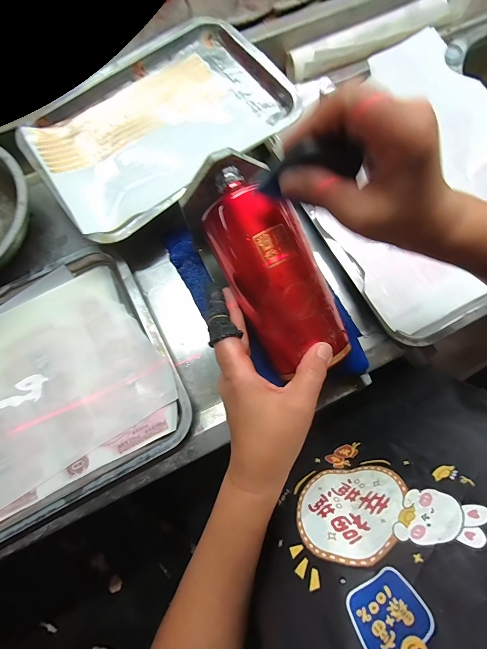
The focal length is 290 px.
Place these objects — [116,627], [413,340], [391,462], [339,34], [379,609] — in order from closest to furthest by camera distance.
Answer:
[379,609] → [391,462] → [413,340] → [339,34] → [116,627]

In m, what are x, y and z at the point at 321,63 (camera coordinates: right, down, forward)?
(0.114, -0.380, 0.424)

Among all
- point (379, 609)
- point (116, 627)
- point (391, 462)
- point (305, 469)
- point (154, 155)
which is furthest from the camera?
point (116, 627)

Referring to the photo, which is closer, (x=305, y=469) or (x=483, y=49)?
(x=305, y=469)

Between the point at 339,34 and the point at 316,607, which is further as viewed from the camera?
the point at 339,34

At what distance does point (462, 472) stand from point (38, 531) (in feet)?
1.274

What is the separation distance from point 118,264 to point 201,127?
198 mm

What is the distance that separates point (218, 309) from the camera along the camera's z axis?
9.40 inches

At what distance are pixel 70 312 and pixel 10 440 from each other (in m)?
0.151

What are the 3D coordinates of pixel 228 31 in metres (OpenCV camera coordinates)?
(-0.020, -0.384, 0.382)

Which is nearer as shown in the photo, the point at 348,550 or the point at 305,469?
the point at 348,550

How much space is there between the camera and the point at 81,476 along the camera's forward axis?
1.019 feet

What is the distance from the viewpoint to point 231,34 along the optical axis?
0.382 m

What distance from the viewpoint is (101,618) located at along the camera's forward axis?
62.0 centimetres

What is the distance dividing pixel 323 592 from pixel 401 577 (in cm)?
4.7

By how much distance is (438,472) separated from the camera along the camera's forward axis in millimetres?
205

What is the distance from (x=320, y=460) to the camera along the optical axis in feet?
0.907

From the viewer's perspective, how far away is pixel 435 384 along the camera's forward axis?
0.312 metres

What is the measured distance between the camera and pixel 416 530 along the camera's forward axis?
180 mm

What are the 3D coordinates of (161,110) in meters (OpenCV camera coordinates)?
(-0.103, -0.270, 0.368)

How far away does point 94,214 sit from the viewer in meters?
0.327

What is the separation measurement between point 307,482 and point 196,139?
39.5 cm

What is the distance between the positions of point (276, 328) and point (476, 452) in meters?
0.168
